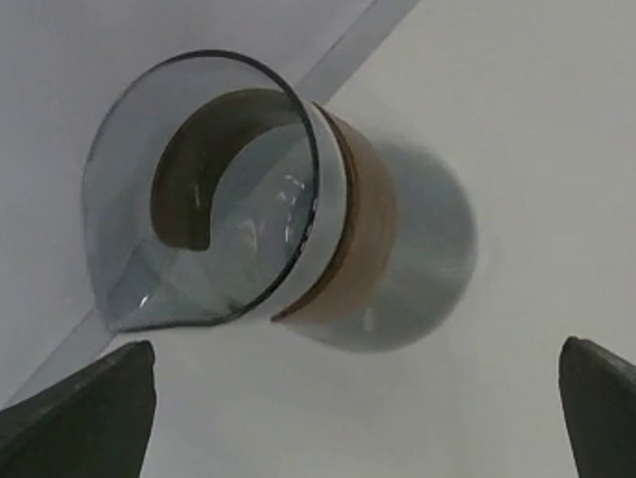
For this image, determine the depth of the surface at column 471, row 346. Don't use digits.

Eleven inches.

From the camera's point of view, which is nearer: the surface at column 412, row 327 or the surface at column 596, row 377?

The surface at column 596, row 377.

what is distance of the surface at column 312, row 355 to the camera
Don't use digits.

Twelve inches.

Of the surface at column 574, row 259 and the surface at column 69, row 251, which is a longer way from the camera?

The surface at column 69, row 251.

